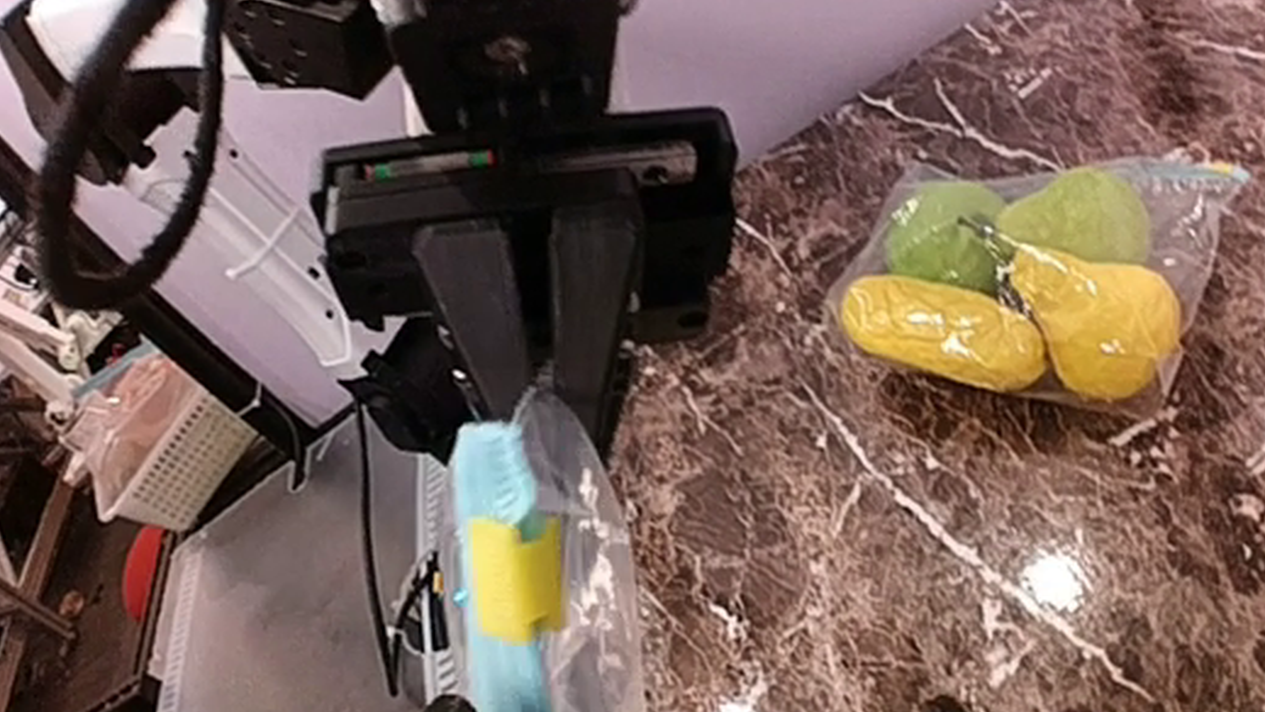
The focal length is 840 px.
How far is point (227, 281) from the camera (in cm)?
69.4
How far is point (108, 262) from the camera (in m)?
0.627
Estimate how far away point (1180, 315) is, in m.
0.362
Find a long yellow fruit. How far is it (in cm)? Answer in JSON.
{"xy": [951, 332], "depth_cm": 40.2}
